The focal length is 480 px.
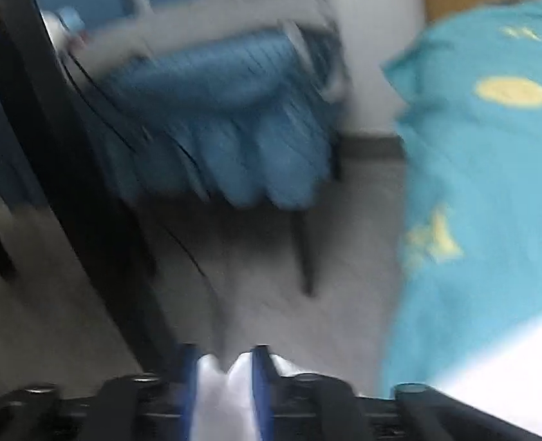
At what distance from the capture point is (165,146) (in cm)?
68.6

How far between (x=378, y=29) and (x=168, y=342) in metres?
0.712

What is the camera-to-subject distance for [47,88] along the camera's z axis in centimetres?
40.8

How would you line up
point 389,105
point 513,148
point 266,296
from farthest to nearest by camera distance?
point 389,105, point 266,296, point 513,148

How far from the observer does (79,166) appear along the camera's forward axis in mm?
456

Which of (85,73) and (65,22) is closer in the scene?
(85,73)

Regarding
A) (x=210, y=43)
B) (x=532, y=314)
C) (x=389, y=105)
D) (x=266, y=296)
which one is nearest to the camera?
(x=532, y=314)

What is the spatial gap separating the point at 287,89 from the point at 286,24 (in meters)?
0.088

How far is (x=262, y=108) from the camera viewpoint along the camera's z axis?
61.7 cm

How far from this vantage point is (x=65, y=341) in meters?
0.835

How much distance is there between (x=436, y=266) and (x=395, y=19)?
30.16 inches

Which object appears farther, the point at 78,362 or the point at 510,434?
the point at 78,362

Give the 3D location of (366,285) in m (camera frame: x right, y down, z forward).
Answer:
(0.165, 0.110, 0.812)

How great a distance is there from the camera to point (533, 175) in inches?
11.47

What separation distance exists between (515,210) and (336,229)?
67.5 centimetres

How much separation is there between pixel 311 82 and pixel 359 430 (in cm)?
61.0

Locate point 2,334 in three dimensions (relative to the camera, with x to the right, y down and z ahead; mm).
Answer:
(-556, 237, 872)

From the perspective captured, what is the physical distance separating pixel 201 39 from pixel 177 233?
0.500 metres

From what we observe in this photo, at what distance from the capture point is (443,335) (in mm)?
219

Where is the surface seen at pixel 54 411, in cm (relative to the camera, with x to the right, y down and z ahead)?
(-4.2, 3.7, 8.2)

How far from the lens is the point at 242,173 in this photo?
68.0 cm

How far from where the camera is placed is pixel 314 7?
66.8 cm

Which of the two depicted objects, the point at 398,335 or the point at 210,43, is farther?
the point at 210,43
